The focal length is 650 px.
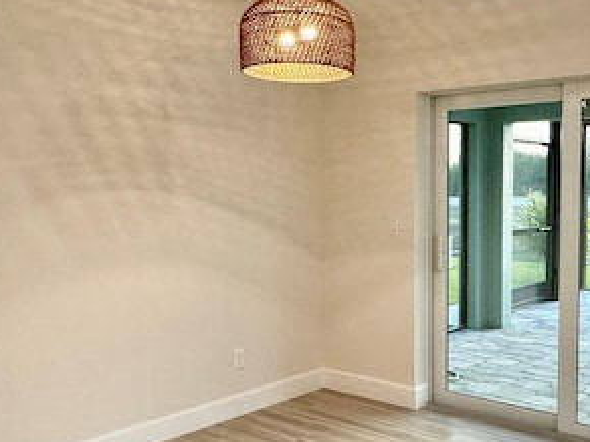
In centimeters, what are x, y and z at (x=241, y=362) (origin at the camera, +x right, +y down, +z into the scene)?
(-34, 93, 430)

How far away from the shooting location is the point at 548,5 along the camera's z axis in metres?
3.56

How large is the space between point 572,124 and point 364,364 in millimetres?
2153

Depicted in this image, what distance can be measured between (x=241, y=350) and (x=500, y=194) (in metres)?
2.00

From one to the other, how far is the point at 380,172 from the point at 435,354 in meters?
1.31

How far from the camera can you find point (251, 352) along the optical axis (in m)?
4.36

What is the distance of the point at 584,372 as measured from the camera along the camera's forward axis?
3.93 meters

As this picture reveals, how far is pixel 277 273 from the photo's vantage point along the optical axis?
14.8 ft

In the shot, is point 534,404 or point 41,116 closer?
point 41,116

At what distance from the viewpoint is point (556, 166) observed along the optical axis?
4012 millimetres

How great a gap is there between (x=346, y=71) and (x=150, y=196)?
1.63 m

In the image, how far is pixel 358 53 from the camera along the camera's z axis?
4.48 m

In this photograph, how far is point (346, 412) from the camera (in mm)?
4281

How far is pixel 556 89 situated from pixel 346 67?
180 cm

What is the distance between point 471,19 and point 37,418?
3.29m

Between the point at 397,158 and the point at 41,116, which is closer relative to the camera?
the point at 41,116

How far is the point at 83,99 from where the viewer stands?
347cm

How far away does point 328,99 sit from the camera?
4716 mm

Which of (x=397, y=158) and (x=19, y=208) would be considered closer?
(x=19, y=208)

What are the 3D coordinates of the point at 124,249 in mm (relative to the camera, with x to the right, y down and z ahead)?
(-931, 160, 3663)

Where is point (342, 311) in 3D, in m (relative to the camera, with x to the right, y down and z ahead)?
(0.36, 0.67, 4.73)
